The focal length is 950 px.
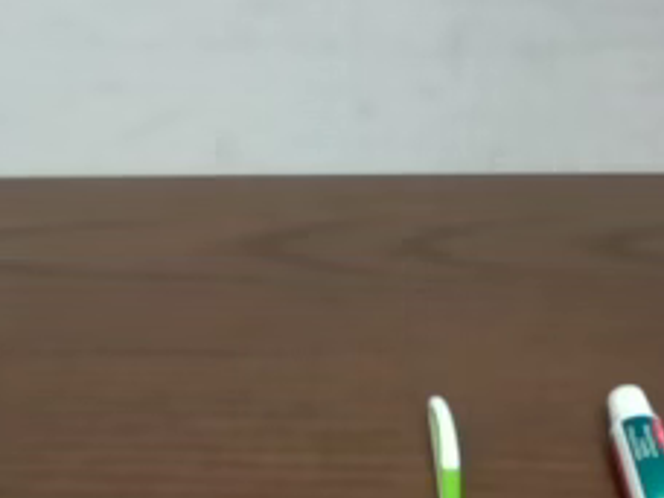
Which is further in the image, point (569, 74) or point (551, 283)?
point (569, 74)

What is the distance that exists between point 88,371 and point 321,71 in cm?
25.1

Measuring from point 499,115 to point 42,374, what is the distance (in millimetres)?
326

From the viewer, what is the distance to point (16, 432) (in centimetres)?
39.3

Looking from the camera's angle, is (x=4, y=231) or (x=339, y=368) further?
(x=4, y=231)

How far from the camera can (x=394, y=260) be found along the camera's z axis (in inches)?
20.43

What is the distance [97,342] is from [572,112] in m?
0.332

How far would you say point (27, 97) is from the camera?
603 mm

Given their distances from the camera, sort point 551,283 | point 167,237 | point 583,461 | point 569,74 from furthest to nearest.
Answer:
point 569,74 → point 167,237 → point 551,283 → point 583,461

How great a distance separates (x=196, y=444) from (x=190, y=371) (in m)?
0.053

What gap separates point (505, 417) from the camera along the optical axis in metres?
0.395

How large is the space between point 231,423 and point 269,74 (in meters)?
0.267

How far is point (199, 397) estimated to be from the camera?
0.413 m

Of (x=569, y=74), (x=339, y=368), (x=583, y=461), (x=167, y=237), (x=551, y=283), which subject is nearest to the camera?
(x=583, y=461)

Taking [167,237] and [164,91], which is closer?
[167,237]

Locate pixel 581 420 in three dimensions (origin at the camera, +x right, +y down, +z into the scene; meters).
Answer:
(0.106, 0.073, 0.392)

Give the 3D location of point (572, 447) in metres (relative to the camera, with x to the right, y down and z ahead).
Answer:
(0.098, 0.081, 0.376)

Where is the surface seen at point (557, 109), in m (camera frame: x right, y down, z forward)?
(0.145, -0.089, 0.603)

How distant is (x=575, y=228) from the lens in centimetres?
55.3

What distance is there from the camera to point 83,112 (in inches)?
23.86

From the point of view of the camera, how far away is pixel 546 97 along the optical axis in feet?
1.965

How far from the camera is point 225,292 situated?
0.493 meters

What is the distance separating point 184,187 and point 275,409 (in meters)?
0.240
